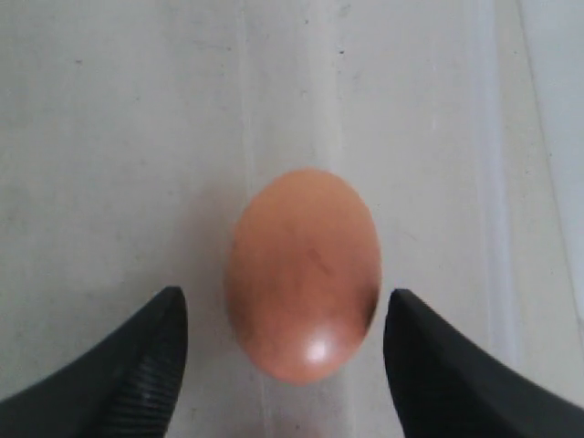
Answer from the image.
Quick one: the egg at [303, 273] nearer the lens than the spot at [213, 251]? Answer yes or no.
Yes
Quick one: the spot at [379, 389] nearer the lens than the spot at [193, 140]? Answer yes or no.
No
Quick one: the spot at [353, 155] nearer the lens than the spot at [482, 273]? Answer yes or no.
Yes
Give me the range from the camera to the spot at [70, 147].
About 12.0 cm
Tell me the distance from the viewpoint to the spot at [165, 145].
About 13.4 cm
